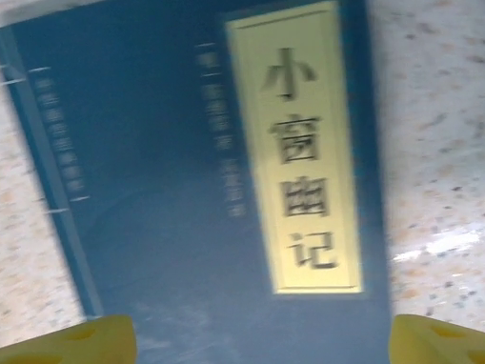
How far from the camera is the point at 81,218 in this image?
14.4 centimetres

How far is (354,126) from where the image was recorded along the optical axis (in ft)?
0.359

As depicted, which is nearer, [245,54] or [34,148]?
[245,54]

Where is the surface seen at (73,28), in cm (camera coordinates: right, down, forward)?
(-5.4, -4.9, 12.2)

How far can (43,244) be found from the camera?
165mm

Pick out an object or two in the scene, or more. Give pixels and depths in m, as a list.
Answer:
- yellow title label (300, 167): 0.117 m

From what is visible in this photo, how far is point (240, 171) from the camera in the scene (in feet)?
0.400

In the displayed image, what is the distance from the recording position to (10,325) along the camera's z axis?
7.26 inches

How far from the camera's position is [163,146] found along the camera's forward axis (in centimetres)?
12.6

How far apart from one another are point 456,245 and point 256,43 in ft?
0.308

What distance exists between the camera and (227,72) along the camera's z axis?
11.4 centimetres

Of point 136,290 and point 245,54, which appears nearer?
point 245,54

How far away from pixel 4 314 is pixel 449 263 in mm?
201

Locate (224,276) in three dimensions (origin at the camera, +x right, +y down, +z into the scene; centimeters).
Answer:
(-0.7, 3.5, 13.6)

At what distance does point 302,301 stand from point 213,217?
4.4 cm

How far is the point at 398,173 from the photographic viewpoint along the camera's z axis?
122 mm

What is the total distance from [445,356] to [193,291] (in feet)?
0.310

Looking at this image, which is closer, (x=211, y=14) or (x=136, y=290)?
(x=211, y=14)
